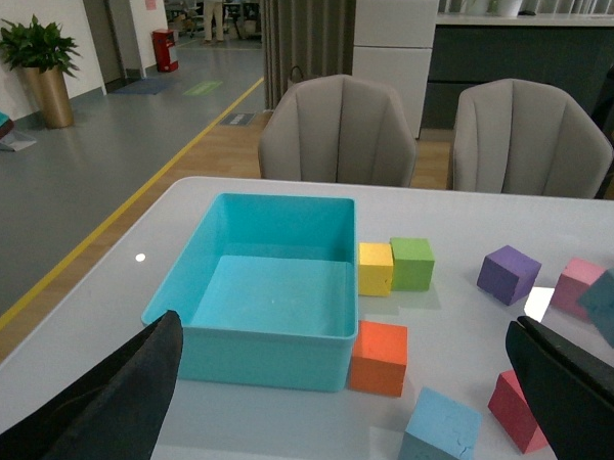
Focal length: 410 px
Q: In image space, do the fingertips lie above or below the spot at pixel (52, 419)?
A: above
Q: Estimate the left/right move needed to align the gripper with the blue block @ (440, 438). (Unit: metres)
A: right 0.114 metres
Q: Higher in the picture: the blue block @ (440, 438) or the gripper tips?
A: the gripper tips
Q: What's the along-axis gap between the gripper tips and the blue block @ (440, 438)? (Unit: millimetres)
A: about 151 millimetres
